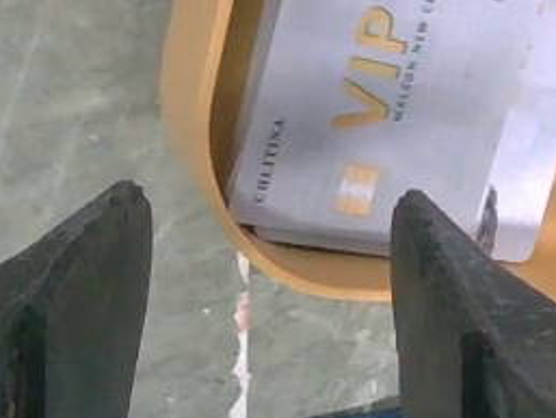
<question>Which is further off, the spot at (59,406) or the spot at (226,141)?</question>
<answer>spot at (226,141)</answer>
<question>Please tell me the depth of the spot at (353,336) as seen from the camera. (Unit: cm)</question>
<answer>25.0</answer>
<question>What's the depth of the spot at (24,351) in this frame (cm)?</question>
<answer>8.7</answer>
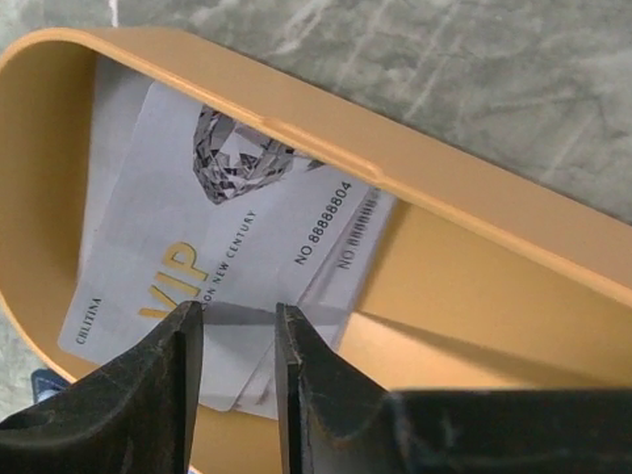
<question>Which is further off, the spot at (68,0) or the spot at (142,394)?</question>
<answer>spot at (68,0)</answer>
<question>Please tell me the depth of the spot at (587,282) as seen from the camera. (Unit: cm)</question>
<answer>9.4</answer>
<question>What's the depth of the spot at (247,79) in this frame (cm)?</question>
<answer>12.8</answer>
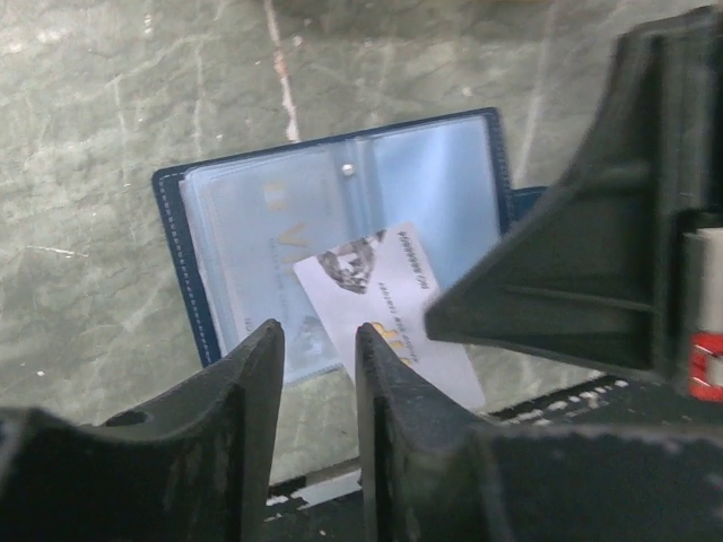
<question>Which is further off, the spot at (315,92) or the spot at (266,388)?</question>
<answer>spot at (315,92)</answer>
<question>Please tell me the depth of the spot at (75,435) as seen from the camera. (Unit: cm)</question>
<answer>3.7</answer>
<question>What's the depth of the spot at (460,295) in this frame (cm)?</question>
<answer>18.3</answer>
